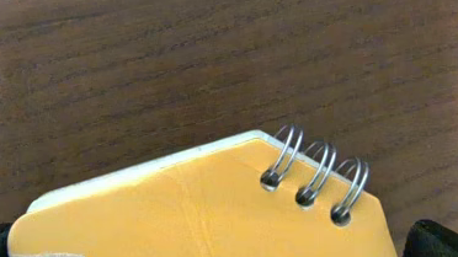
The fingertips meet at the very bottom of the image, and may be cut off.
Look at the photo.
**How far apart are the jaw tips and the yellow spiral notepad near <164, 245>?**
Estimated at 0.019 m.

